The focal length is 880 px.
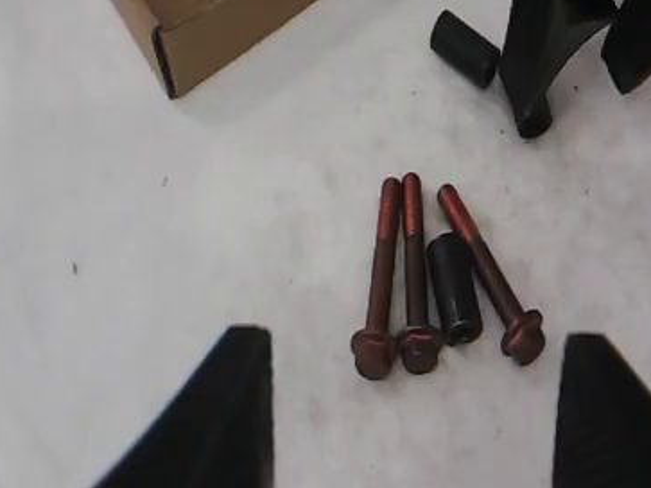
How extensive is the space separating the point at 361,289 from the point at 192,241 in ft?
0.242

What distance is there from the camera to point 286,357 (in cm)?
35.2

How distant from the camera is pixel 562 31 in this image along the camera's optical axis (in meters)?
0.306

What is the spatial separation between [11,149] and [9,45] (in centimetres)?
6.0

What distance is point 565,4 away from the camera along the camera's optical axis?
29.6 centimetres

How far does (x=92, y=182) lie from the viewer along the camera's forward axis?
1.293ft

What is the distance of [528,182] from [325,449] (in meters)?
0.142

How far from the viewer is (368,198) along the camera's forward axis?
38.4cm

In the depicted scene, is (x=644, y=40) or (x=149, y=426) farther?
(x=644, y=40)

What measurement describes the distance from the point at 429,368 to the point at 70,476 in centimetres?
26.3

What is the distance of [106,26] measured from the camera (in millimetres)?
431

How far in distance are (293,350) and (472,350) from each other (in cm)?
7.0

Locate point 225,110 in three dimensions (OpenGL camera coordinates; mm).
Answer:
(-46, 61, -409)

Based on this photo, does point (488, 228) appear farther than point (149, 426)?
Yes

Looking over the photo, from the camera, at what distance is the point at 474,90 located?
409 mm

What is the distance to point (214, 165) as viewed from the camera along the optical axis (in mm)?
395

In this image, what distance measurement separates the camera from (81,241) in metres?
0.381

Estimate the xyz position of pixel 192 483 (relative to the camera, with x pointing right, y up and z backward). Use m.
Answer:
(-0.014, -0.025, -0.099)

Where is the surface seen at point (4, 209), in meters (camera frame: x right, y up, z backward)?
(-0.134, 0.016, -0.389)

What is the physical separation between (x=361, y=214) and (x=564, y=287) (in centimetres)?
9.0
